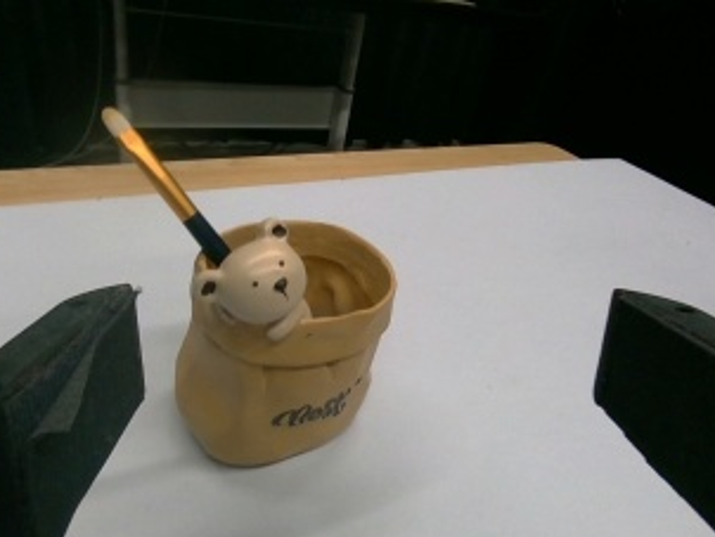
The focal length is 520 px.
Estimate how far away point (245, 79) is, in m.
1.70
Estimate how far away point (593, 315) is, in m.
0.34
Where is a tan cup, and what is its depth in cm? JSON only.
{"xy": [271, 396], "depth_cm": 18.4}
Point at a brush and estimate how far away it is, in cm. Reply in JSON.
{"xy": [117, 124], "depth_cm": 16.7}
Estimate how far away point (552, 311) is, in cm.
33.6
